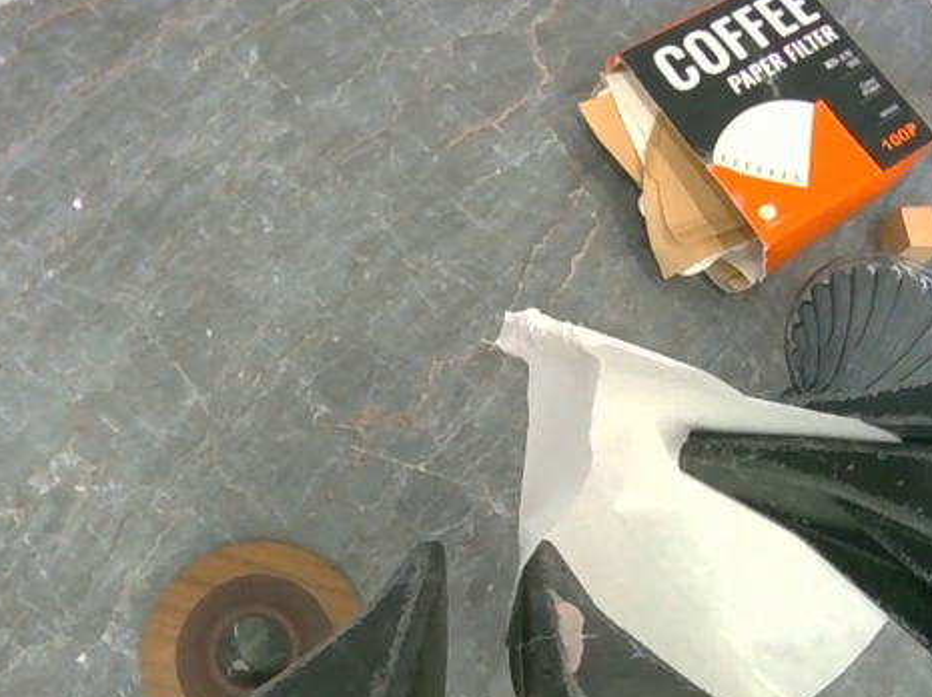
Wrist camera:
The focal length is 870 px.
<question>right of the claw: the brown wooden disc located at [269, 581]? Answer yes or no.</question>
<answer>No.</answer>
